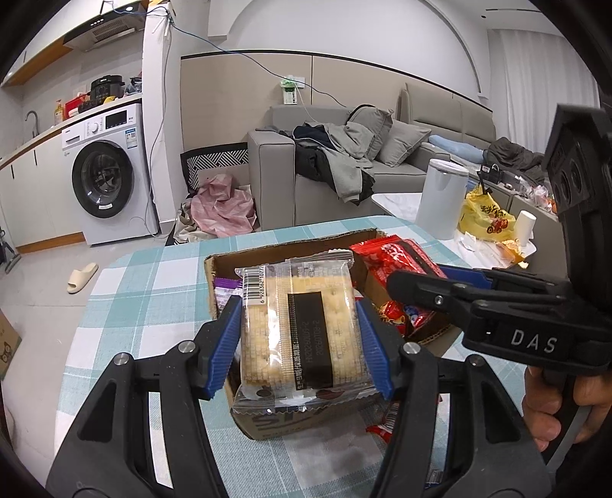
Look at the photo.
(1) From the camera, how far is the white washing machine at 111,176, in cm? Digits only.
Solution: 130.9
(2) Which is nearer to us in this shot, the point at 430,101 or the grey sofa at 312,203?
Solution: grey sofa at 312,203
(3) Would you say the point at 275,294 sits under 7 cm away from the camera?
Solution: no
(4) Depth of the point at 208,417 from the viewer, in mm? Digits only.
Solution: 200
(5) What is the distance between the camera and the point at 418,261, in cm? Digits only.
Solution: 14.3
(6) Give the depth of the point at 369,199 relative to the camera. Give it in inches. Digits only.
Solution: 62.2
